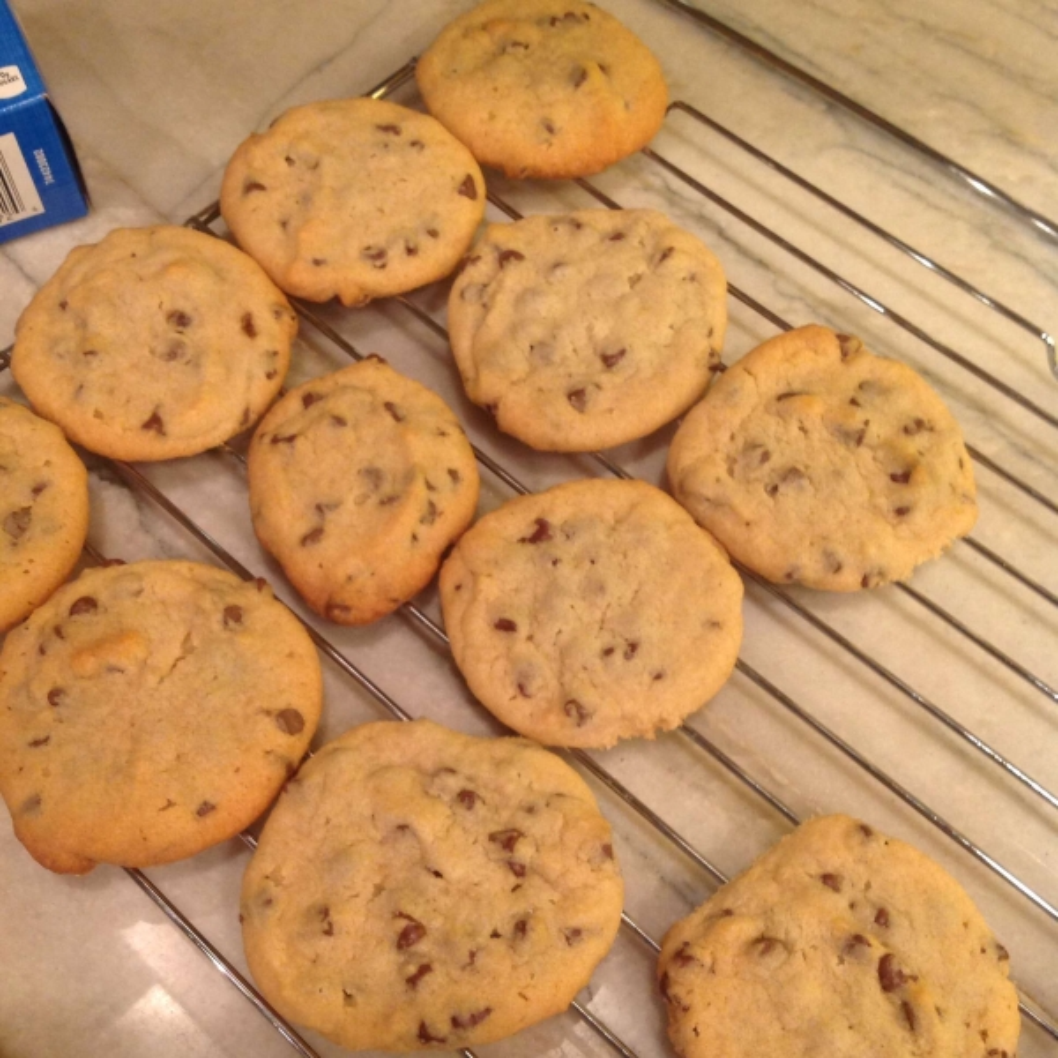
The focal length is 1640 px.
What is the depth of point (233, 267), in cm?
40.8
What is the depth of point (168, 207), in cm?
44.9
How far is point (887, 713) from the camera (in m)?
0.393
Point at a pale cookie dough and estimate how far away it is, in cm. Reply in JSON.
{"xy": [429, 889], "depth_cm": 34.7}
